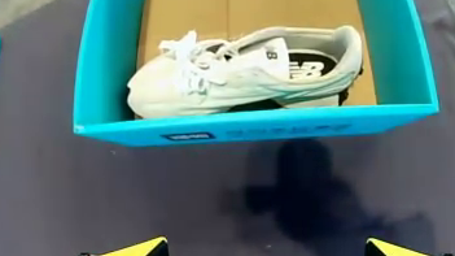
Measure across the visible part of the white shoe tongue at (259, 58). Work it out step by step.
Physical size ≈ 5.8 cm
Edges: (232, 58), (288, 58)
Size in pixels = 288 − 232 = 56 px
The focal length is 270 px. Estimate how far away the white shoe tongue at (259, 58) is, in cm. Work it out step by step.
Distance from the camera = focal length × physical size ÷ size in pixels = 270 × 5.8 ÷ 56 = 28.0 cm
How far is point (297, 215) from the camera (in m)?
0.360
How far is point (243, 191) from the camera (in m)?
0.361
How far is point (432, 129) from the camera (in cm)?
37.7
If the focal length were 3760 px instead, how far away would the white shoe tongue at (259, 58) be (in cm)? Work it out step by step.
Distance from the camera = focal length × physical size ÷ size in pixels = 3760 × 5.8 ÷ 56 = 389.4 cm
